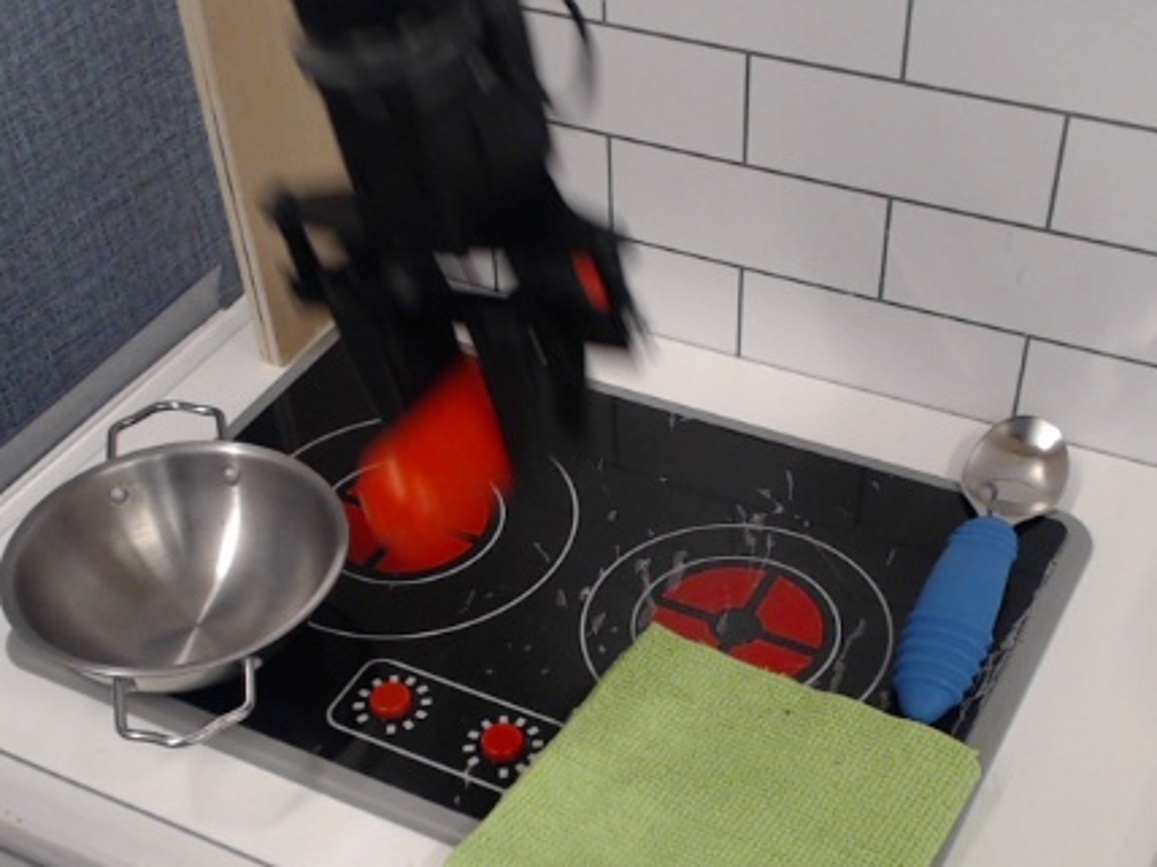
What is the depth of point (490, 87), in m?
0.38
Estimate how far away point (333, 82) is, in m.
0.35
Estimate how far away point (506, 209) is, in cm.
38.7
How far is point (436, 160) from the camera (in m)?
0.36
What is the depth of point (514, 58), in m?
0.38
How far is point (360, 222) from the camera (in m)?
0.39
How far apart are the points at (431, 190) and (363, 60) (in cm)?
3.2
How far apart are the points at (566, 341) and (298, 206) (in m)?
0.08
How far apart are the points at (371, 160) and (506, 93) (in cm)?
3.6
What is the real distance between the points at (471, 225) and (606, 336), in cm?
4.0
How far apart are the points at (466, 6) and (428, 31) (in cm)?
1.9
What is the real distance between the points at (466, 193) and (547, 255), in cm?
2.5
